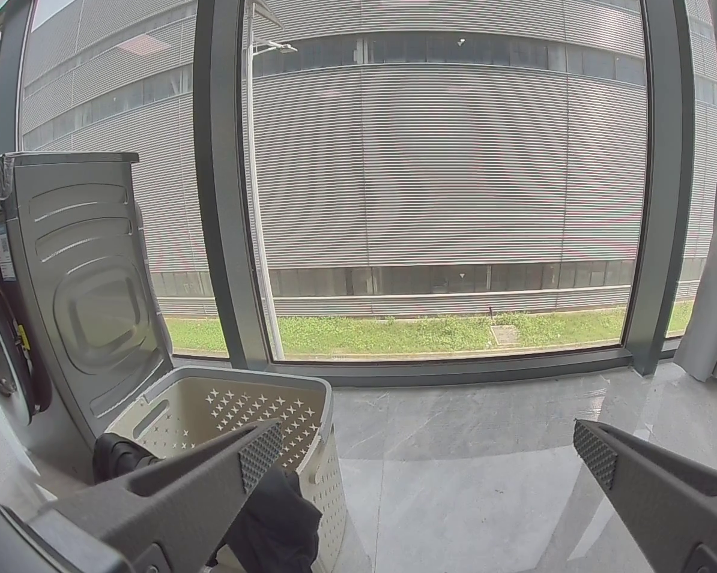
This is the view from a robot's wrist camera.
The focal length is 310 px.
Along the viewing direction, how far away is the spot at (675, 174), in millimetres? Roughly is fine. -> Approx. 631 millimetres
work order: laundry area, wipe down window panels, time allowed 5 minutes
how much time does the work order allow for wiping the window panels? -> it allows 5 minutes.
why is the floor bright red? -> it isn't red, it's grey
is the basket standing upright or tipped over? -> it's standing upright on the floor.
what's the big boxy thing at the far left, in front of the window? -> a washing machine or dryer
